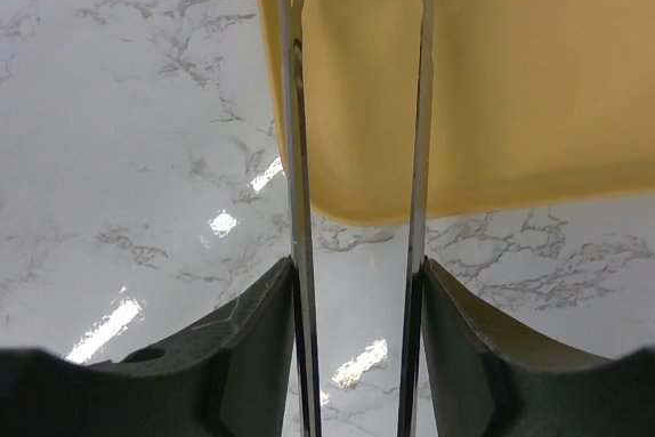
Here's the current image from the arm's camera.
Question: Looking down from my wrist, is the yellow tray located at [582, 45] off to my left?
Answer: no

Question: Approach-axis distance from fingertips to the yellow tray, please. [meters]
Answer: 0.084 m

